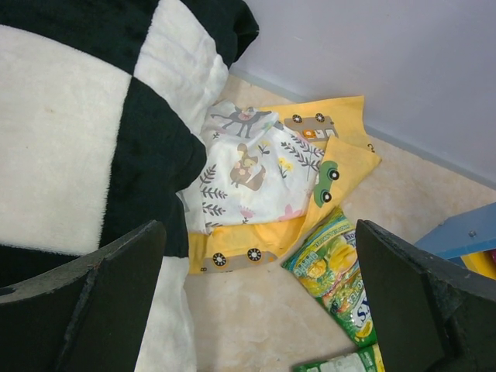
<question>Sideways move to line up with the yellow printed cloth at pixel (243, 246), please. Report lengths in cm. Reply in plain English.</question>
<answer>Measured left/right from the fingertips, the yellow printed cloth at pixel (243, 246) sits 2 centimetres left.</answer>
